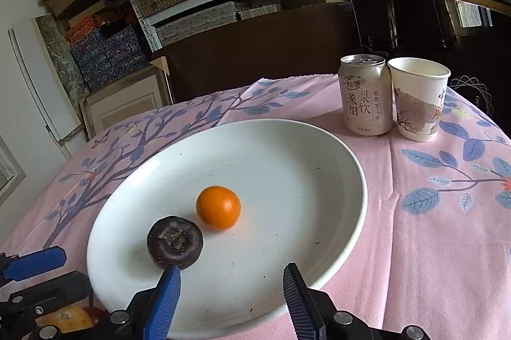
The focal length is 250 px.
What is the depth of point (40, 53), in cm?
95.8
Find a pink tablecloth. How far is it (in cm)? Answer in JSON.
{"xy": [437, 254], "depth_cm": 13.5}
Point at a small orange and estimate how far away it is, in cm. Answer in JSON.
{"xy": [218, 207], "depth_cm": 20.2}
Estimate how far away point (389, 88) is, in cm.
22.1
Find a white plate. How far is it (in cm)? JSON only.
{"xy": [313, 156], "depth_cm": 24.3}
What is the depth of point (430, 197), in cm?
17.0
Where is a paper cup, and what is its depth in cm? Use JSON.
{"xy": [418, 102], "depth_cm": 19.3}
